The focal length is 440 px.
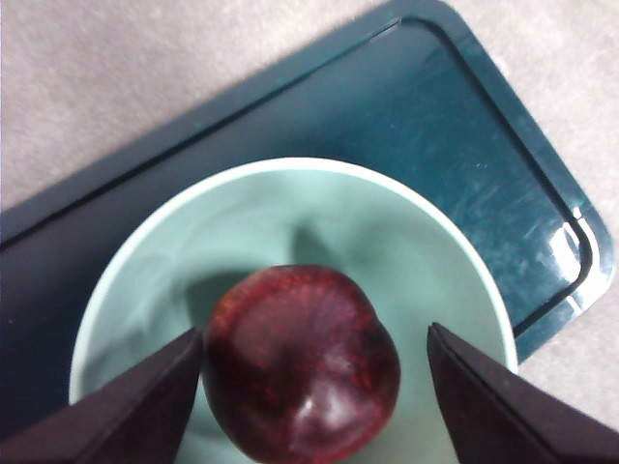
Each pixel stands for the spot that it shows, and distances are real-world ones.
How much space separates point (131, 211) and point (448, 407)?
13.4 cm

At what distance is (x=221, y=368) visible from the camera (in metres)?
0.116

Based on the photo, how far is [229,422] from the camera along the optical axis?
11.4 cm

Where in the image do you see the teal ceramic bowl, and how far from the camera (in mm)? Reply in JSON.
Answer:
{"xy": [146, 255], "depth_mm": 123}

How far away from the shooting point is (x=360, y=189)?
13.5cm

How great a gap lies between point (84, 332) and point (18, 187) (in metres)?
0.091

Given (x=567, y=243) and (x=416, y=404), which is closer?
(x=416, y=404)

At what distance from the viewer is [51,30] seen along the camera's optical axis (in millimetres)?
183

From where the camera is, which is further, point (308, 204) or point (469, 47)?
point (469, 47)

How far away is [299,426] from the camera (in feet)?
0.347

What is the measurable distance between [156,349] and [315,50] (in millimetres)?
140

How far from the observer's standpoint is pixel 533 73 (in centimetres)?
21.7

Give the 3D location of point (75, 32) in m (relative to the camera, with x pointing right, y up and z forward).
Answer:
(-0.101, 0.084, 0.185)

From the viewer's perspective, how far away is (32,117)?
176 millimetres

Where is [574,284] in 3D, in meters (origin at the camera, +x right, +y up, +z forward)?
(0.115, -0.023, 0.197)

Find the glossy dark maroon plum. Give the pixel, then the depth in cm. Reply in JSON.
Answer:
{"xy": [302, 362], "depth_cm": 11.0}

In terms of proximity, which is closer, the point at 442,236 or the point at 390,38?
the point at 442,236

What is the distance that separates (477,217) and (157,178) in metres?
0.138

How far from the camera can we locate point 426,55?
0.674 ft
